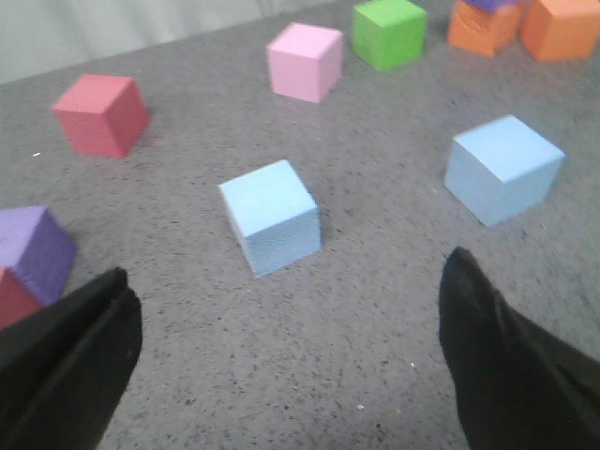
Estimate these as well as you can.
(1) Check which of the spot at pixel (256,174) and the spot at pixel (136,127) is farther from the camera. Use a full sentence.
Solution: Of the spot at pixel (256,174) and the spot at pixel (136,127), the one farther from the camera is the spot at pixel (136,127).
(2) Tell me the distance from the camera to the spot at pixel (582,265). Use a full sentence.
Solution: From where the picture was taken, the spot at pixel (582,265) is about 13.9 inches away.
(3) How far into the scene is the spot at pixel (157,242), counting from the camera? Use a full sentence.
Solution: The spot at pixel (157,242) sits 16.3 inches from the camera.
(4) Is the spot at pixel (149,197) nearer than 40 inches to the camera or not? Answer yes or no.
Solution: yes
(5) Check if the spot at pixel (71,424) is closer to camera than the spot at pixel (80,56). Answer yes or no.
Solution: yes
